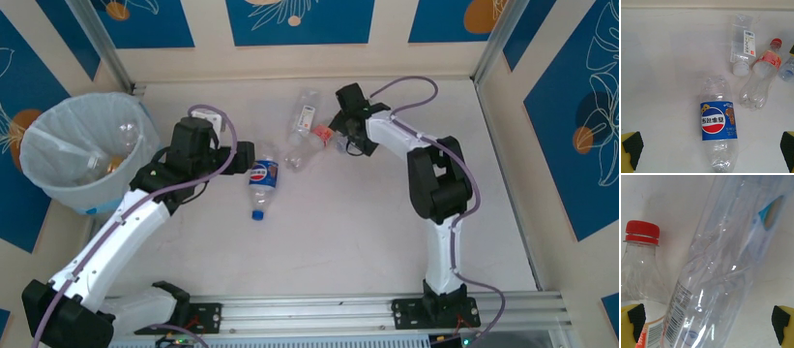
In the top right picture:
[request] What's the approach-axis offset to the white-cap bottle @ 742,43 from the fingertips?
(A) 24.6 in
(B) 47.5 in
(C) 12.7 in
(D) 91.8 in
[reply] C
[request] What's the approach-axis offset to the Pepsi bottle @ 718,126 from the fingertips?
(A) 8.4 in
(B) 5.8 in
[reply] B
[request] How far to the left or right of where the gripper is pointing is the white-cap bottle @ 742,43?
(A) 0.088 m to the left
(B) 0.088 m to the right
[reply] B
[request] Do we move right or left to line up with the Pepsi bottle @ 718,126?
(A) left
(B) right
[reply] B
